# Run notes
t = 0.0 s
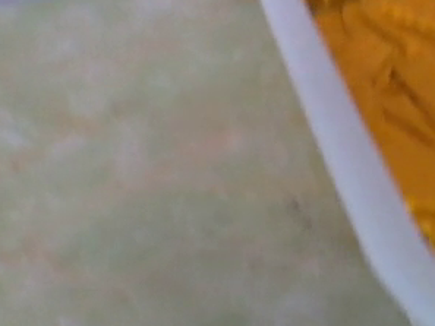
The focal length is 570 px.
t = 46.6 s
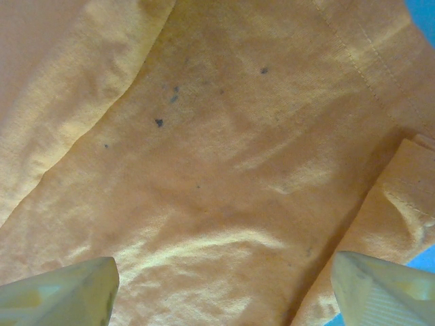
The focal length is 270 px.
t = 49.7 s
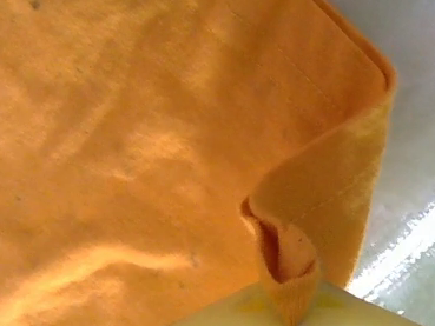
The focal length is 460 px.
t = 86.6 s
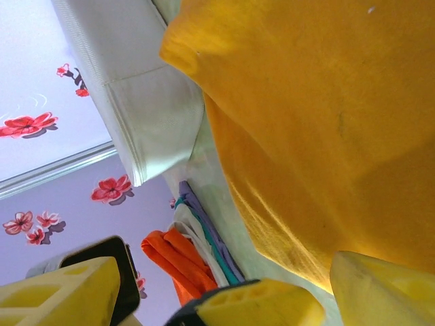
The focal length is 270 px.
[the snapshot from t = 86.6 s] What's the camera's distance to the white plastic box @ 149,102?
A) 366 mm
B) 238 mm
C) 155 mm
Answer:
B) 238 mm
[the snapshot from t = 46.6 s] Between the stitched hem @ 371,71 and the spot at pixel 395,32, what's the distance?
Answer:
15 mm
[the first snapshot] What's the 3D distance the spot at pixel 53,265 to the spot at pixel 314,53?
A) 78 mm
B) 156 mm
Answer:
B) 156 mm
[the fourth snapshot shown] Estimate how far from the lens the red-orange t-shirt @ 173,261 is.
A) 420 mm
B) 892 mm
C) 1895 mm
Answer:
A) 420 mm
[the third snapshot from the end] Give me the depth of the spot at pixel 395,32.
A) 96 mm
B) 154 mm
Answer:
A) 96 mm
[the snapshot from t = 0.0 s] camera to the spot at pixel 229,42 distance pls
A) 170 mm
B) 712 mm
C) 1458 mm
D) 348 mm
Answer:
D) 348 mm
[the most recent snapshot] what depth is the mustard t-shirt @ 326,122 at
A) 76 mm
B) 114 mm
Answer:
B) 114 mm
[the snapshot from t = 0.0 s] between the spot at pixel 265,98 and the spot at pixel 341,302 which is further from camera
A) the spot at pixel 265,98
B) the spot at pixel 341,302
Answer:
A) the spot at pixel 265,98
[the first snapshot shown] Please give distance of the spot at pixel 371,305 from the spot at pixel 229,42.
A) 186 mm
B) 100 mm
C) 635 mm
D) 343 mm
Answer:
A) 186 mm
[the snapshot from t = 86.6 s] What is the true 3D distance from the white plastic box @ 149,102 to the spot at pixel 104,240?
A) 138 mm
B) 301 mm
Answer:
A) 138 mm
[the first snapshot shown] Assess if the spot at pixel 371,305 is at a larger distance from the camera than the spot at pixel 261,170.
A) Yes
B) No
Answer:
B) No
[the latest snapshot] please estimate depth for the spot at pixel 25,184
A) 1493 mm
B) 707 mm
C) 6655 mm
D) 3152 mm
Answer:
B) 707 mm
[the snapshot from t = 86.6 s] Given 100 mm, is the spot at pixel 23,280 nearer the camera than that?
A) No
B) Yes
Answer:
B) Yes
